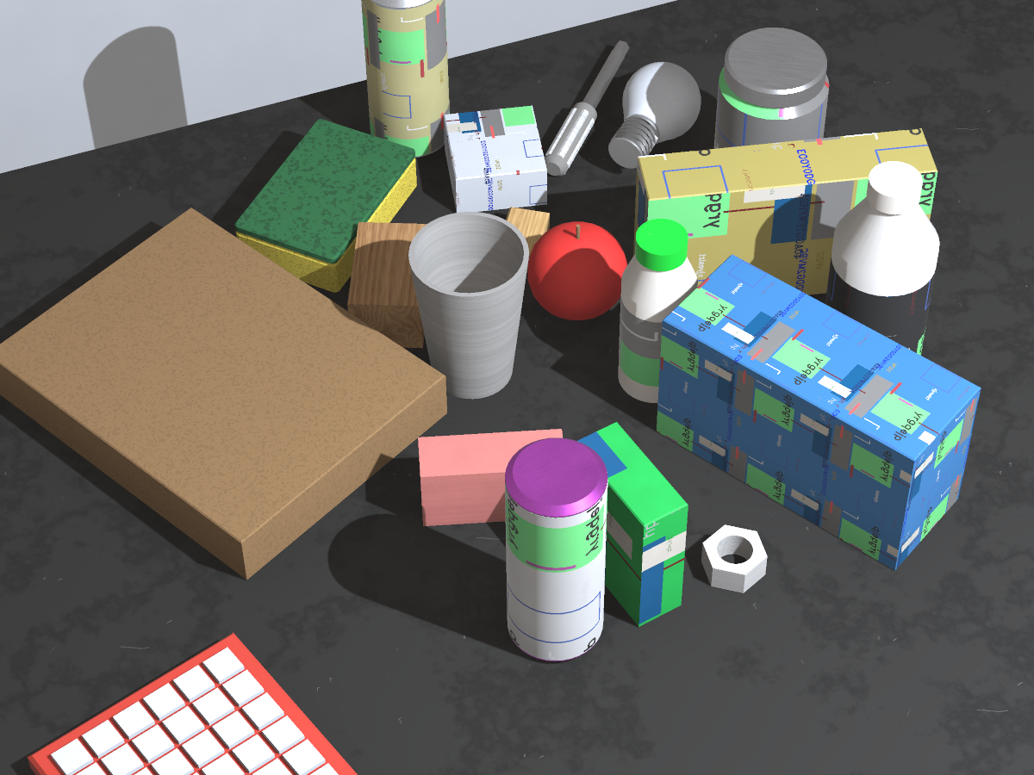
true distance the box at (814, 410) to the bulb at (654, 110) (m): 0.32
farther of the box at (814, 410) and the bulb at (654, 110): bulb
3D distance between the block at (386, 282) and the bottle at (650, 302) (m): 0.18
the block at (386, 282) distance from viewpoint (m): 1.47
pixel (424, 224) depth from viewpoint (m): 1.50
